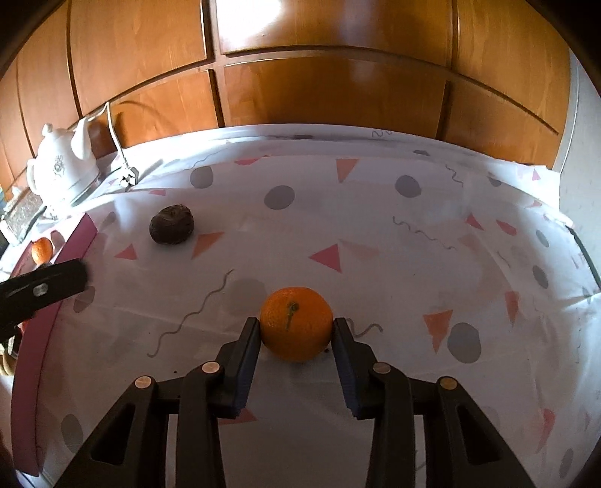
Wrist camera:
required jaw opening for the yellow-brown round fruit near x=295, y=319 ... 3.4 centimeters.
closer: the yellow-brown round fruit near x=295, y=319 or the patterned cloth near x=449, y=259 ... The yellow-brown round fruit.
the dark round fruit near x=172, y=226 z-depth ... 17.5 centimeters.
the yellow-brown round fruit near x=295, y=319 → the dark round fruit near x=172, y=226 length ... 13.9 centimeters.
